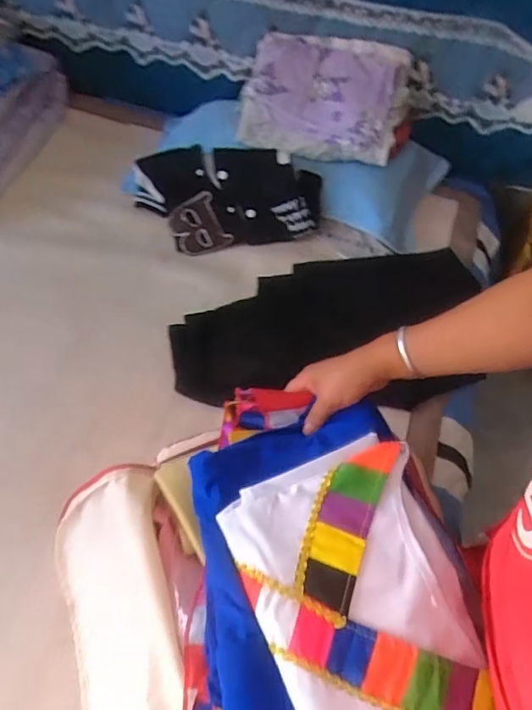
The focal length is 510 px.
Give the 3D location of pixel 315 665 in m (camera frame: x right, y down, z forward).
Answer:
(0.040, 0.250, 0.415)

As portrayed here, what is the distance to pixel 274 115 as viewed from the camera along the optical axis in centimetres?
100.1

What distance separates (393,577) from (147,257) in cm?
74.7

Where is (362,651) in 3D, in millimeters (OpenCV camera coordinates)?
(79, 245, 425)

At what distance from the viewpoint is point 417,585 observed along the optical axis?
456mm

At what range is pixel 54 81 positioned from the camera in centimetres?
111.6

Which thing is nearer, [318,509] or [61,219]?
[318,509]

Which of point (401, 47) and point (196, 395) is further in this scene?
point (401, 47)

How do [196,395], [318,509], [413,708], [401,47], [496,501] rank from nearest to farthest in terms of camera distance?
[413,708] → [318,509] → [196,395] → [401,47] → [496,501]

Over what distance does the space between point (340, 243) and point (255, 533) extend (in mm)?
706

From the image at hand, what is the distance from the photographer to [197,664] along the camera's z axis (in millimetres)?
463

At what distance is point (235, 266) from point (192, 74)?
454 mm

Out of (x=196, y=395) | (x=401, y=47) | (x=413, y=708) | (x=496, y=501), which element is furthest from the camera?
(x=496, y=501)

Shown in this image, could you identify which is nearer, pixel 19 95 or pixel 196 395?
pixel 196 395

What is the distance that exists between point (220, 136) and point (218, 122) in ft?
0.129

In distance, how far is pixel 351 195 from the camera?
1.030 metres

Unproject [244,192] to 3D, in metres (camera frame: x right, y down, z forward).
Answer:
(-0.042, -0.317, 1.004)

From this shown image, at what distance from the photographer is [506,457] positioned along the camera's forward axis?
1.267 meters

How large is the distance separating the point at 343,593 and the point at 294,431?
7.23 inches

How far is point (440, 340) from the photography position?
47.4 cm

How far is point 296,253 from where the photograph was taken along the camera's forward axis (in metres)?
1.031

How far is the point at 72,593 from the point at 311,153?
2.831ft

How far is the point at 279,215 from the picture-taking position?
3.274ft
